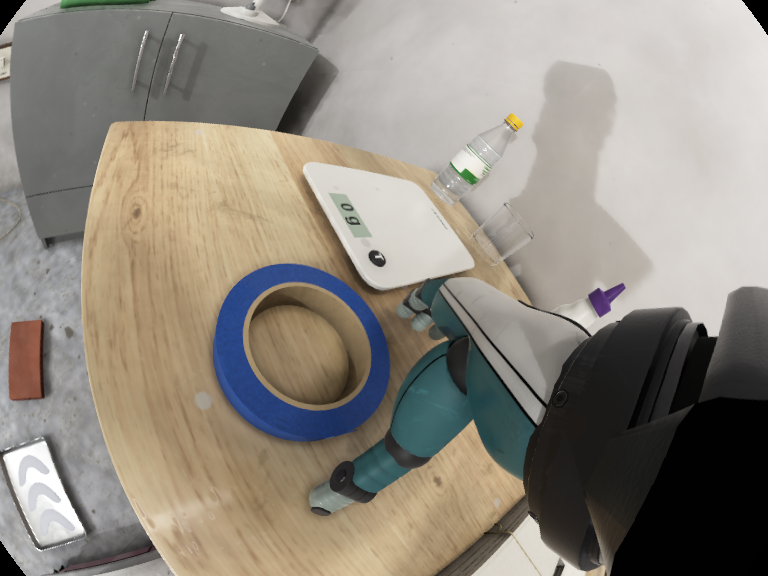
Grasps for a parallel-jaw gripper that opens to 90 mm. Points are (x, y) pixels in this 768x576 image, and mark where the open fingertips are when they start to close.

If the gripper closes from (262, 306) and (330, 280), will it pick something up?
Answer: No

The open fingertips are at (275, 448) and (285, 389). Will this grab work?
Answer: Yes

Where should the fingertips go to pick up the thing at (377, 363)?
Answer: [[232, 278], [274, 325]]

